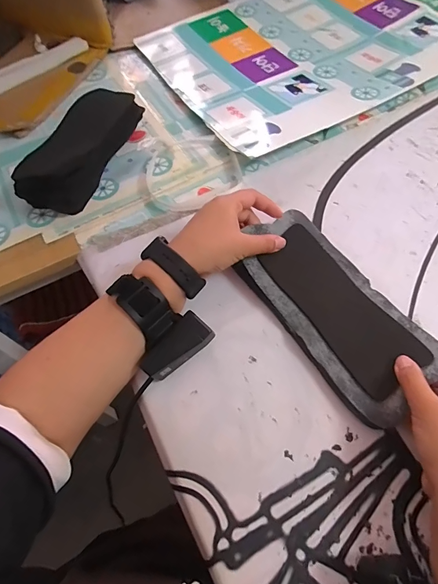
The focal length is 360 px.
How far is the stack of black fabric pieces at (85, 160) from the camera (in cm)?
47.5
